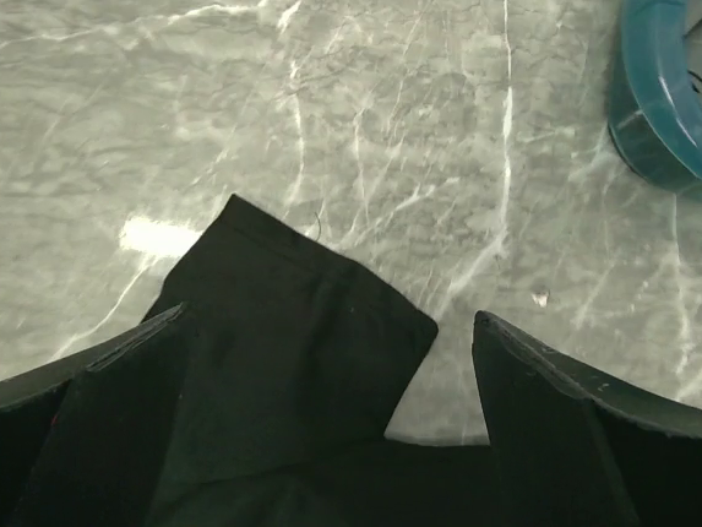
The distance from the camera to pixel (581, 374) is 9 centimetres.
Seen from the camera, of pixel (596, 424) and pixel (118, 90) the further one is pixel (118, 90).
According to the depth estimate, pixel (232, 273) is 27 centimetres from the camera.
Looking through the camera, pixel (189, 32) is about 27 centimetres away.
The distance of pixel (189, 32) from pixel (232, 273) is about 14 centimetres.
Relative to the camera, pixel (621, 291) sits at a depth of 29 centimetres.
